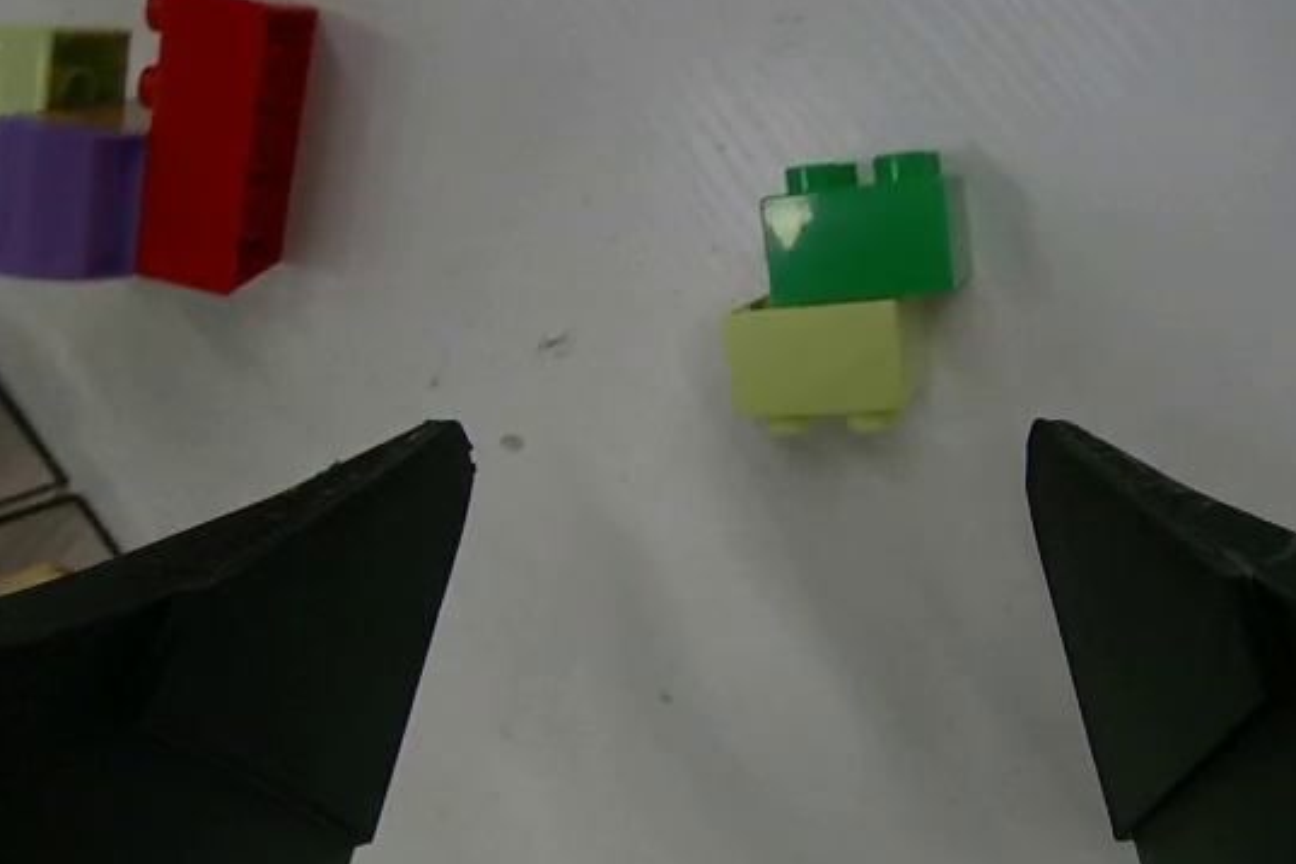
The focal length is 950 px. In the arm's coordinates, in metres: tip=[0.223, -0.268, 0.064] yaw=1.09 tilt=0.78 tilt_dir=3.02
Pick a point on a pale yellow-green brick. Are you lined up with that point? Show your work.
Pale yellow-green brick: pixel (814, 363)
Going straight down, the gripper lands at: (776, 418)
Offset right in the image ≈ 0.007 m
Offset up in the image ≈ 0.010 m
Image right, in the arm's axes = (cos(yaw), sin(yaw)) = (cos(1.09), sin(1.09)) = (0.462, 0.887)
Image up, in the arm's axes = (-sin(yaw), cos(yaw)) = (-0.887, 0.462)
Move = offset right · image right + offset up · image up = 0.007 · (0.462, 0.887) + 0.010 · (-0.887, 0.462) = (-0.006, 0.011) m
Goal = tip + move = (0.223, -0.268) + (-0.006, 0.011) = (0.217, -0.257) m
Distance to move = √((-0.006)² + 0.011²) = 0.013 m
Lined up (within 0.02 m)? 0.013 < 0.02, so yes
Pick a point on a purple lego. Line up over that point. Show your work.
Purple lego: pixel (71, 172)
Going straight down, the gripper lands at: (776, 418)
Offset right in the image ≈ -0.141 m
Offset up in the image ≈ 0.044 m
Image right, in the arm's axes = (cos(yaw), sin(yaw)) = (cos(1.09), sin(1.09)) = (0.462, 0.887)
Image up, in the arm's axes = (-sin(yaw), cos(yaw)) = (-0.887, 0.462)
Move = offset right · image right + offset up · image up = -0.141 · (0.462, 0.887) + 0.044 · (-0.887, 0.462) = (-0.104, -0.105) m
Goal = tip + move = (0.223, -0.268) + (-0.104, -0.105) = (0.119, -0.373) m
Distance to move = √((-0.104)² + (-0.105)²) = 0.148 m
Lined up before the move (within 0.02 m)? 0.148 ≥ 0.02, so no
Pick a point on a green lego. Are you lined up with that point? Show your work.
Green lego: pixel (54, 68)
Going straight down, the gripper lands at: (776, 418)
Offset right in the image ≈ -0.151 m
Offset up in the image ≈ 0.065 m
Image right, in the arm's axes = (cos(yaw), sin(yaw)) = (cos(1.09), sin(1.09)) = (0.462, 0.887)
Image up, in the arm's axes = (-sin(yaw), cos(yaw)) = (-0.887, 0.462)
Move = offset right · image right + offset up · image up = -0.151 · (0.462, 0.887) + 0.065 · (-0.887, 0.462) = (-0.127, -0.104) m
Goal = tip + move = (0.223, -0.268) + (-0.127, -0.104) = (0.096, -0.372) m
Distance to move = √((-0.127)² + (-0.104)²) = 0.164 m
Lined up (within 0.02 m)? 0.164 ≥ 0.02, so no
